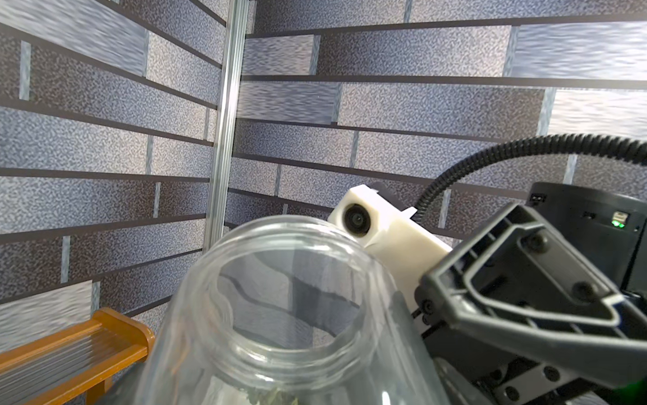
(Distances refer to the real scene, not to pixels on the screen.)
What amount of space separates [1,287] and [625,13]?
3.212 feet

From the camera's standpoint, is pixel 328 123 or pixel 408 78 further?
pixel 328 123

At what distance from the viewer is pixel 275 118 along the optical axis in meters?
0.71

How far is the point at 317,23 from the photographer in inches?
26.21

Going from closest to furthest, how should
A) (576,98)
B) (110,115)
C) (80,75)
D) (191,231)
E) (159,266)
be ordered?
(80,75), (110,115), (576,98), (159,266), (191,231)

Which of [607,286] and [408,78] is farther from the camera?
[408,78]

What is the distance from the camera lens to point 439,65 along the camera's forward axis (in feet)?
1.96

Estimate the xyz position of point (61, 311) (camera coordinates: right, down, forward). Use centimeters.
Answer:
(-42.6, 16.6, 44.3)

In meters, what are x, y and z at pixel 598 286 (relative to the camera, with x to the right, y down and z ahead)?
(0.092, 0.027, 0.116)

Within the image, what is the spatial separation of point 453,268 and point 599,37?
62.8 cm

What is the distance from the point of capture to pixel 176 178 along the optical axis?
0.64 metres

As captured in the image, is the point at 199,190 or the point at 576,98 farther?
the point at 199,190

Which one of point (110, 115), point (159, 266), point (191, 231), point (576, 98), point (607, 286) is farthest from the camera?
point (191, 231)

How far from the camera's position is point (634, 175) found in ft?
1.74

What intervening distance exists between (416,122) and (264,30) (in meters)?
0.41

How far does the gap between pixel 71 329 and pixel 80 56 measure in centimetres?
37.2

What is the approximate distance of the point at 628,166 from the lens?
530 millimetres

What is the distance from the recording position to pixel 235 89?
73.3 centimetres

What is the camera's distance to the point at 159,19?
537 mm

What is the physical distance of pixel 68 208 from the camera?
432 millimetres

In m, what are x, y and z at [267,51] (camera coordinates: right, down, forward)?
(-0.136, -0.335, 0.709)

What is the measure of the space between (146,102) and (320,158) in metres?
0.37

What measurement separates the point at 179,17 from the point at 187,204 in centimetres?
37.3
